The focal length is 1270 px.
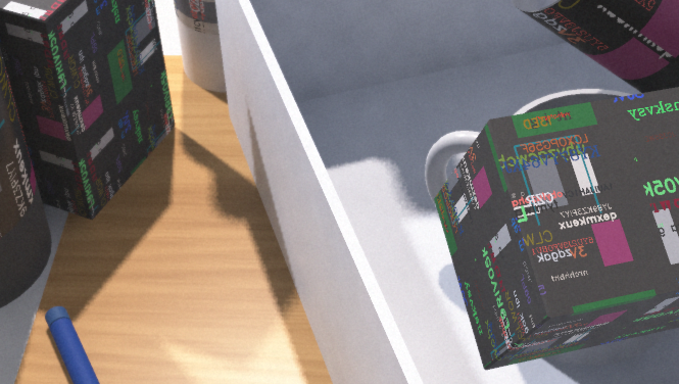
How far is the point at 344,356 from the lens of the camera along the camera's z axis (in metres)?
0.514

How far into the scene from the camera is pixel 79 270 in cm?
61.6

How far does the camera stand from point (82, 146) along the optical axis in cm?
61.2

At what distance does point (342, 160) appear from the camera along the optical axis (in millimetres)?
662

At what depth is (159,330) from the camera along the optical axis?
58.6cm

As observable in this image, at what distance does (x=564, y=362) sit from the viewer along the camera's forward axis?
559 millimetres

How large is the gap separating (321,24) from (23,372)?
23.7 cm

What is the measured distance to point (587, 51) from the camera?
1.708 ft

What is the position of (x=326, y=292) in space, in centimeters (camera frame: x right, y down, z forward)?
(-0.5, 4.1, 52.1)

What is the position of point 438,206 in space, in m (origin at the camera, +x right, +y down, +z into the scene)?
(0.038, 0.006, 0.482)

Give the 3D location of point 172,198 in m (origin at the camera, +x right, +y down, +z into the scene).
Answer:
(-0.086, 0.003, 0.650)

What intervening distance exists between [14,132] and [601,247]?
0.283 m

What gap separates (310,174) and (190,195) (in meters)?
0.173

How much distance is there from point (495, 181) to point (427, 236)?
20.0 centimetres

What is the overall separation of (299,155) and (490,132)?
0.110 m

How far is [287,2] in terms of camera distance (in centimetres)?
65.3

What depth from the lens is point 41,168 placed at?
0.630 meters
